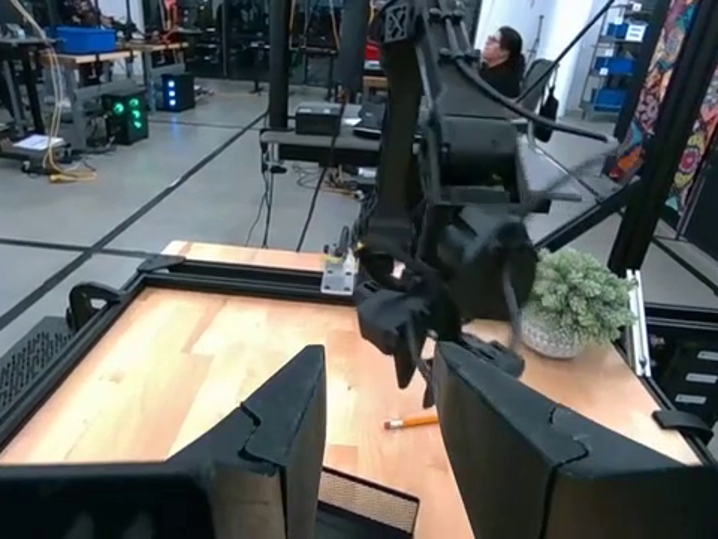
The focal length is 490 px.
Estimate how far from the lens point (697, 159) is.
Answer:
about 3.36 m
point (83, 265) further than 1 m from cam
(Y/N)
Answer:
Y
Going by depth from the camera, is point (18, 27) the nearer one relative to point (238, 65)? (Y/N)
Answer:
Y
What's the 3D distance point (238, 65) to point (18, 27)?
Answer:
about 2.50 m
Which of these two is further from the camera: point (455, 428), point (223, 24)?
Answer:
point (223, 24)
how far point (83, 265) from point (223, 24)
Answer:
about 3.94 m
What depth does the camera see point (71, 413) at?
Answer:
about 0.50 m
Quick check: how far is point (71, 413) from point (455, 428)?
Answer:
about 0.54 m
